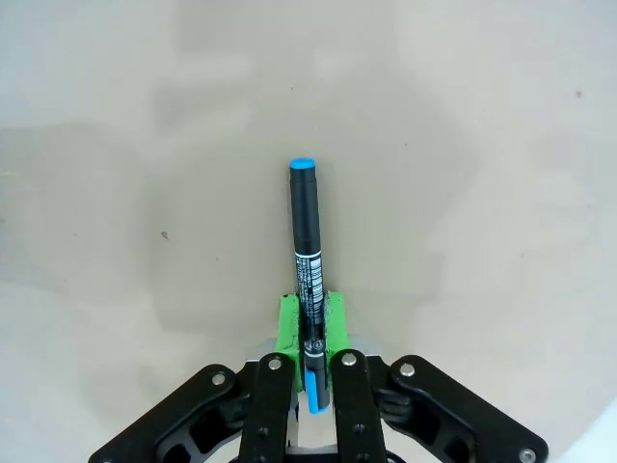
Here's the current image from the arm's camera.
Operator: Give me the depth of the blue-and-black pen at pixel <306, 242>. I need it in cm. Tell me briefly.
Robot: Depth: 12.9 centimetres.
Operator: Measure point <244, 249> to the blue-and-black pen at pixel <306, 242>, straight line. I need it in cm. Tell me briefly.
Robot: Straight line: 2.7 centimetres.
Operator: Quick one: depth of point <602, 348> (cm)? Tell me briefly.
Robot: Estimated at 21.2 centimetres.
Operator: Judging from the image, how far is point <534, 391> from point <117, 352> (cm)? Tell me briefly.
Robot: Roughly 29.1 centimetres.
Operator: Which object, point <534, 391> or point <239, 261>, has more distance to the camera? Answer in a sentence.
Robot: My answer is point <534, 391>.
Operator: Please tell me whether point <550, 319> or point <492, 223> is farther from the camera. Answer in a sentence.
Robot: Point <550, 319> is more distant.
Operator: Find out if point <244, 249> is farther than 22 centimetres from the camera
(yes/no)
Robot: No.
